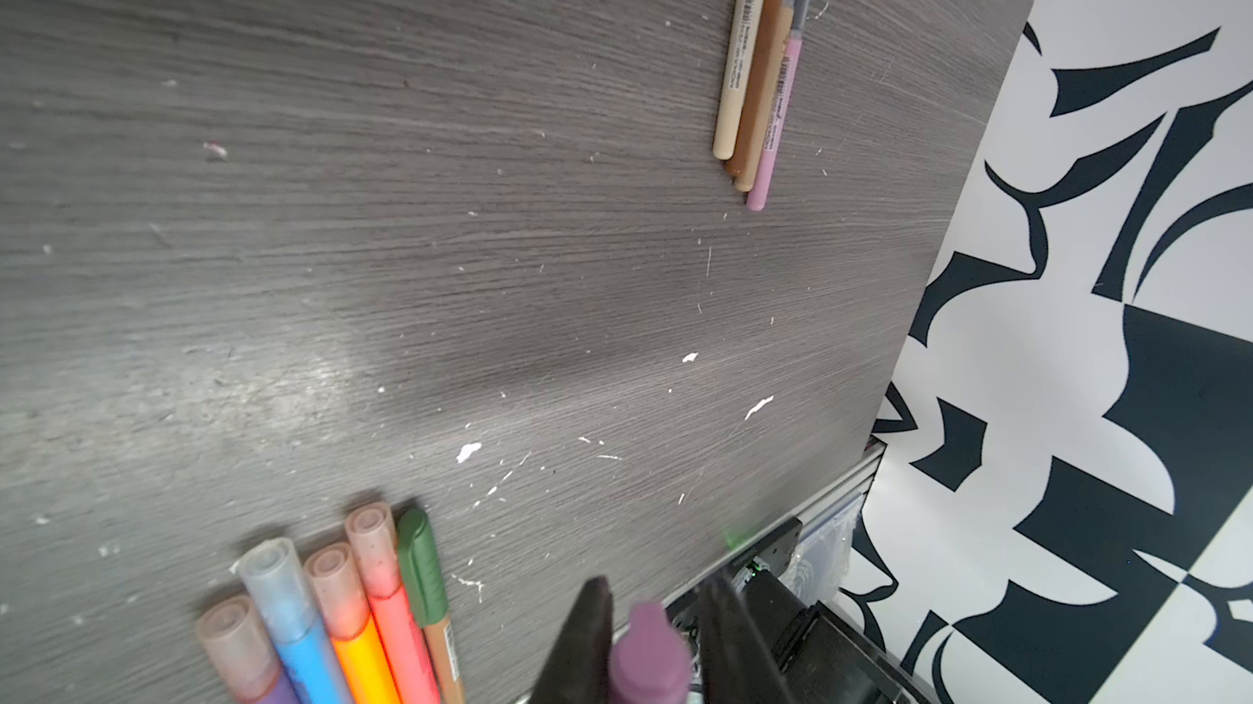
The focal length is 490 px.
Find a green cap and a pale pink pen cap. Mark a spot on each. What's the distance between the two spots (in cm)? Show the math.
Green cap: pixel (426, 587), depth ≈ 20.6 cm
Pale pink pen cap: pixel (232, 632), depth ≈ 16.1 cm
Difference across the image ≈ 4.5 cm
Depth difference = 20.6 - 16.1 = 4.5 cm
Straight-line distance = sqrt(difference across the image^2 + depth difference^2) = sqrt(4.5^2 + 4.5^2) = 6.4 cm
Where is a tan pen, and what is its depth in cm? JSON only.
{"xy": [779, 15], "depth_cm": 22.3}
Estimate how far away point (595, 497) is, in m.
0.285
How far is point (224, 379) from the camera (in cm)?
14.4
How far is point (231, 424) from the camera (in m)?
0.150
